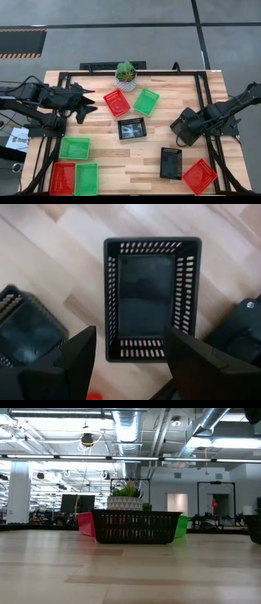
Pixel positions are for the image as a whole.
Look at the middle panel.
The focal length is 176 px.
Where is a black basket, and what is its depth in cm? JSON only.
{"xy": [150, 299], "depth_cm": 27.6}
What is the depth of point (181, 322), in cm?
25.7
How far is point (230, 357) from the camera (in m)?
0.07
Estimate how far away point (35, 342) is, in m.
0.29
